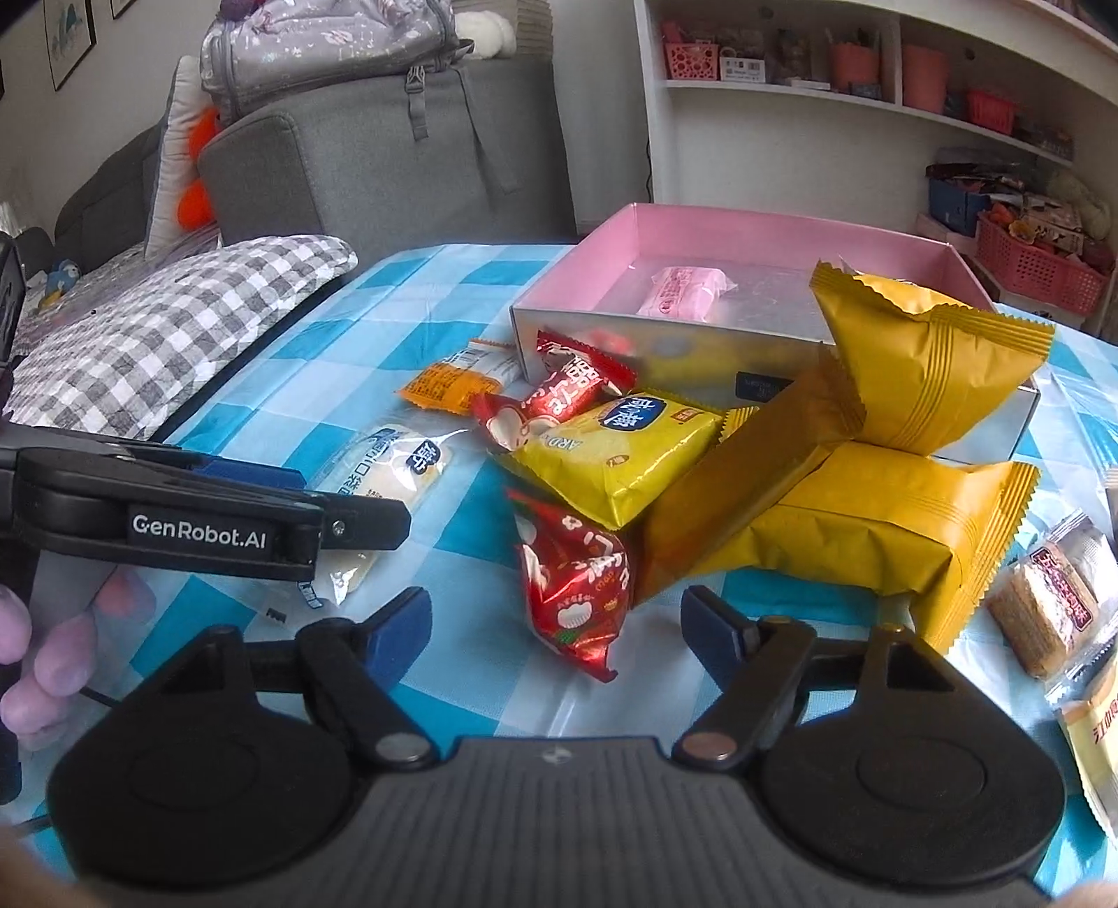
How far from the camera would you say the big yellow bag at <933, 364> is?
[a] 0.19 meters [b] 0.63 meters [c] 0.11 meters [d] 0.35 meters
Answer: c
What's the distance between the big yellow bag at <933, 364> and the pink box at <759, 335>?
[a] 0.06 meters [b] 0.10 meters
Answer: b
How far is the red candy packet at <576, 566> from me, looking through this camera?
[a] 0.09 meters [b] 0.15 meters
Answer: b
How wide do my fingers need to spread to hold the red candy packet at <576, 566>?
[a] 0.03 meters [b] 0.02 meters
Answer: a
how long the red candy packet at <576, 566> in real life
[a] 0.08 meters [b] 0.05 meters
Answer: b
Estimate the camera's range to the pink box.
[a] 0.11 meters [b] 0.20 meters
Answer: b
